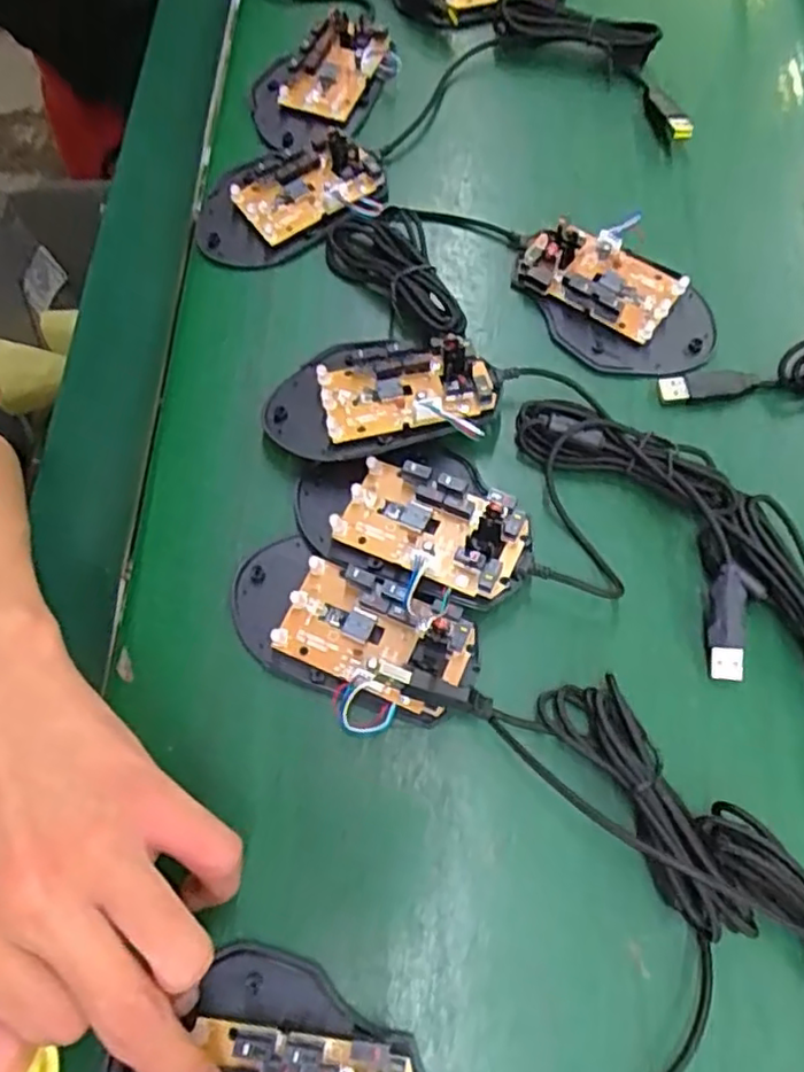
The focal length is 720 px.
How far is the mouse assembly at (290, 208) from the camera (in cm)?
40.4
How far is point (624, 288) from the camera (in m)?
0.36
